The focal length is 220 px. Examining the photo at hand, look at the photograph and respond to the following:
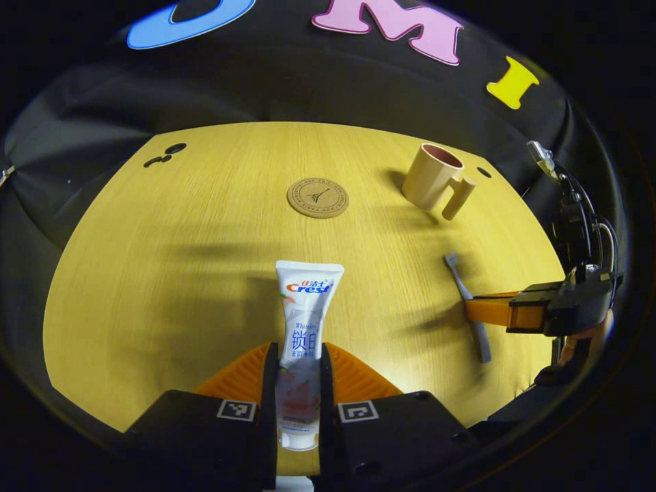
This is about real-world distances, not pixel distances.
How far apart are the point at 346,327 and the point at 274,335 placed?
0.234 feet

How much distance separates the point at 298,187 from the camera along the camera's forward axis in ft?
1.038

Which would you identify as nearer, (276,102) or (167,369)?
(167,369)

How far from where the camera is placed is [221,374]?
8.1 cm

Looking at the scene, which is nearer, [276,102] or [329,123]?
[276,102]

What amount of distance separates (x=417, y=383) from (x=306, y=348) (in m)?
0.154

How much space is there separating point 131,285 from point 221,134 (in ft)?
1.404

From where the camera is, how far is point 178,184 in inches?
11.35

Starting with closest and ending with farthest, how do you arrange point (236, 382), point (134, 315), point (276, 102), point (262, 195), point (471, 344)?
1. point (236, 382)
2. point (134, 315)
3. point (471, 344)
4. point (262, 195)
5. point (276, 102)

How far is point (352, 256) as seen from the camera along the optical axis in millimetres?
257

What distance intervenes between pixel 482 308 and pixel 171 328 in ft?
1.116

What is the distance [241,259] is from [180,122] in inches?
20.12

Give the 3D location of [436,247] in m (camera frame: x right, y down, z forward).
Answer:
(0.161, 0.002, 0.296)

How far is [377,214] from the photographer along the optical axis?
0.312 meters

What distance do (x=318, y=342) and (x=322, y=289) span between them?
3.7cm

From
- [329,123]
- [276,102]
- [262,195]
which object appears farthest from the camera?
[329,123]

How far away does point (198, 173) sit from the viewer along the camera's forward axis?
311 millimetres

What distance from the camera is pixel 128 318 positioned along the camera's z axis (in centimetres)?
15.0

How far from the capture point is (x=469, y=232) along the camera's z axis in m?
0.337

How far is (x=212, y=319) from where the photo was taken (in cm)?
18.0

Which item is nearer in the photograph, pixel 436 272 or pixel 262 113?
pixel 436 272

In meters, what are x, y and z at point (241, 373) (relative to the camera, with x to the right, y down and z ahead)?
(-0.041, 0.073, 0.086)

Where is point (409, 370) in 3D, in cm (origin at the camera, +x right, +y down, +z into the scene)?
(9.0, 14.4, 18.2)
